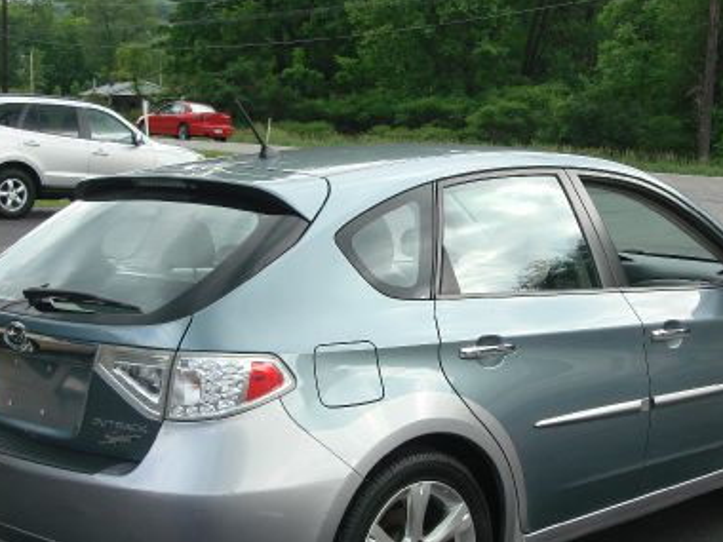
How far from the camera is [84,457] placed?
3.73 metres

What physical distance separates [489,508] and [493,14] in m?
67.3

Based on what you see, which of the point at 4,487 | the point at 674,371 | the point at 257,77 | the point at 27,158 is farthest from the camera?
the point at 257,77

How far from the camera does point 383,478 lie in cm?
373

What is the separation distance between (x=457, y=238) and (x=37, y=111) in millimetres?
15547

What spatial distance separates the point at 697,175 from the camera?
32.4 meters

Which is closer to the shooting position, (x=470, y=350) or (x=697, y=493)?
(x=470, y=350)

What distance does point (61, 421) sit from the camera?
3.81 meters

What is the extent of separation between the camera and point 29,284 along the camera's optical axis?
4183 millimetres

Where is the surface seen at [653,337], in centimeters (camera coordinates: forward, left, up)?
(464, -108, -25)

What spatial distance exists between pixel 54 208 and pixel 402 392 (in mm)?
17055

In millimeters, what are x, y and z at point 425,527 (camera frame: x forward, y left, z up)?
(3958, -199, -799)

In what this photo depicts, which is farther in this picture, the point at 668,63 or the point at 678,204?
the point at 668,63

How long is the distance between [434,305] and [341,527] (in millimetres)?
787

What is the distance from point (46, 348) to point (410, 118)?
65.9 metres

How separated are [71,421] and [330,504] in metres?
0.82

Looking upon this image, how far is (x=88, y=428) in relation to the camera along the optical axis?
3.73m

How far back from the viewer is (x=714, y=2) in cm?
4343

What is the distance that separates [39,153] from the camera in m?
18.6

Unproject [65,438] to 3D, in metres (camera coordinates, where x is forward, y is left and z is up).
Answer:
(3.78, 0.86, -0.49)

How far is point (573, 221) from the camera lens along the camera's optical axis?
4.68 metres

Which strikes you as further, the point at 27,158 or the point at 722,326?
the point at 27,158

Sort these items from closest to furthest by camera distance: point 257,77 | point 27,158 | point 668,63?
point 27,158, point 668,63, point 257,77
